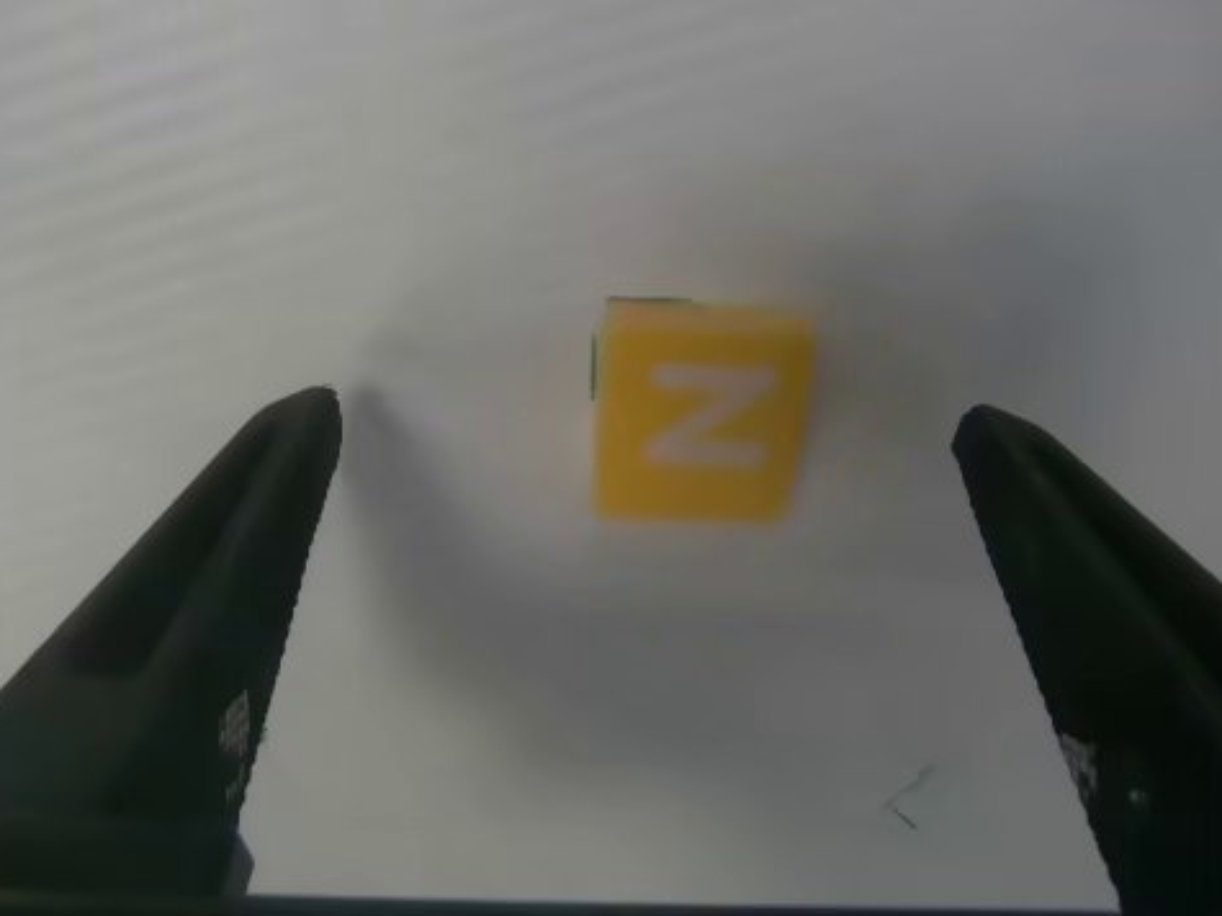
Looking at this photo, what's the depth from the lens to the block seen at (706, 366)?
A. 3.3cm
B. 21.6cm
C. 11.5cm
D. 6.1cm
C

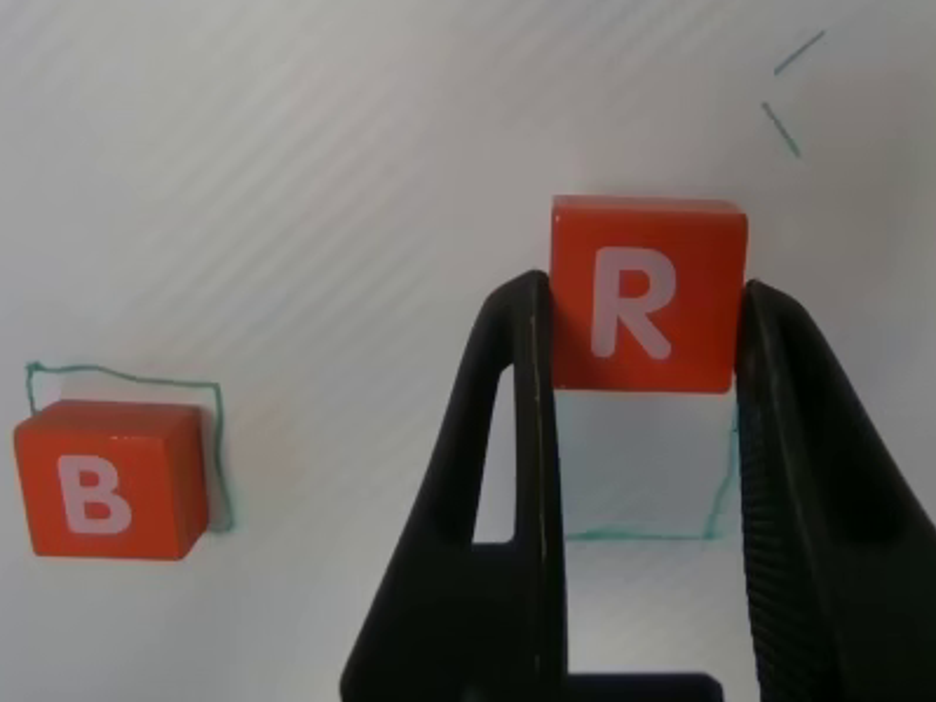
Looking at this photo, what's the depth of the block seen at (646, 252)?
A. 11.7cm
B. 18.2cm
A

